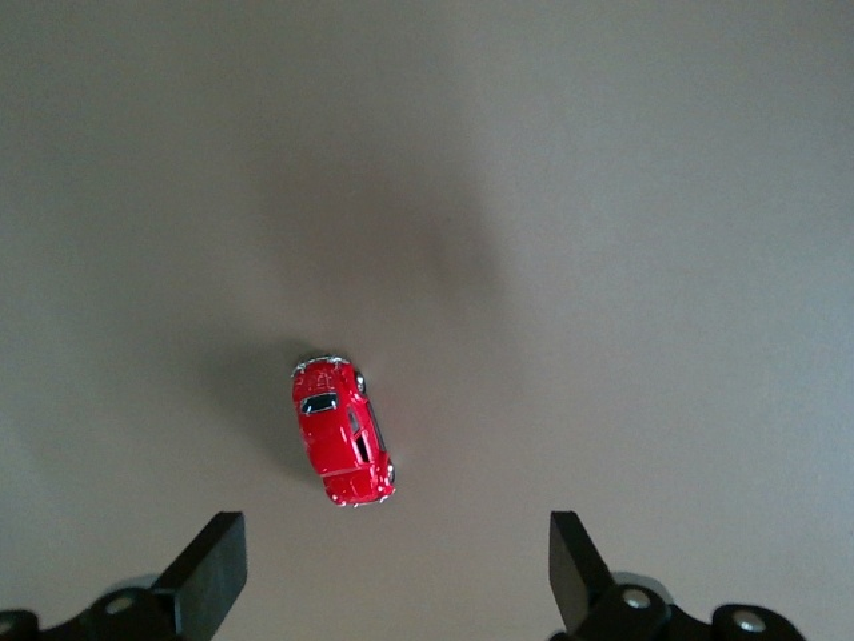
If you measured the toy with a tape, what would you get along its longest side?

10.5 cm

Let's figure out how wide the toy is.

5.0 cm

